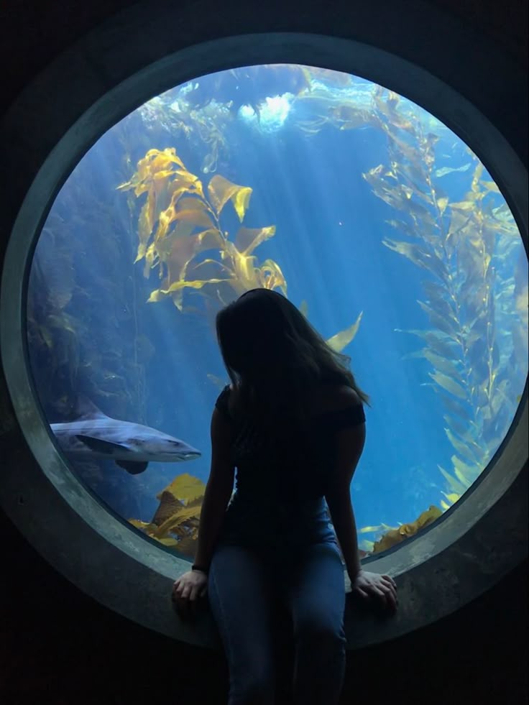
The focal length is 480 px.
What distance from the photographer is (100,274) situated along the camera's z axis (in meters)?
10.6

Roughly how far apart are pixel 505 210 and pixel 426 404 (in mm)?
16055

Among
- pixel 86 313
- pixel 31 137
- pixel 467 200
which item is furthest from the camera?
pixel 467 200

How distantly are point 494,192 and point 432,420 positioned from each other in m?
15.8

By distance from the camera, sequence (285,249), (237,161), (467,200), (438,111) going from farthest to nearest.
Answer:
(285,249), (237,161), (467,200), (438,111)

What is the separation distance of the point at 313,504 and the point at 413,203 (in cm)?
1475

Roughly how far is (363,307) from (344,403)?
23.8 meters

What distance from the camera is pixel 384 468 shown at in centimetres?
2058

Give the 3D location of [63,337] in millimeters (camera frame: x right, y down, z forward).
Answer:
(-2416, -182, 5809)

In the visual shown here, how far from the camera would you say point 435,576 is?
4.70 feet

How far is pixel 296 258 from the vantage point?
2153 centimetres

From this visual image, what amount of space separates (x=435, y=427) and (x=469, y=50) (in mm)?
23314

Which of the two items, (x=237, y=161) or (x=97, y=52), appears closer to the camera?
(x=97, y=52)

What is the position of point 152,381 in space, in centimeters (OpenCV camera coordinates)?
(-302, 80, 1307)

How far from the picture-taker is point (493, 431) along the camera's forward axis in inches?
424

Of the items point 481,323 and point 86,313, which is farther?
point 481,323

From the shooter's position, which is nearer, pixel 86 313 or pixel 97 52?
pixel 97 52

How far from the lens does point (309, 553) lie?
135 cm

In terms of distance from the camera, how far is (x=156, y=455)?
3.89m

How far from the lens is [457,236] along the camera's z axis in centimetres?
1156

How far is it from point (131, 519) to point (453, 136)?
12.6m

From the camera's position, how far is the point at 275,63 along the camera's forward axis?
195cm

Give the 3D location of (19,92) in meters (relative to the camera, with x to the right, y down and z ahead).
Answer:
(-0.68, -0.72, 1.33)
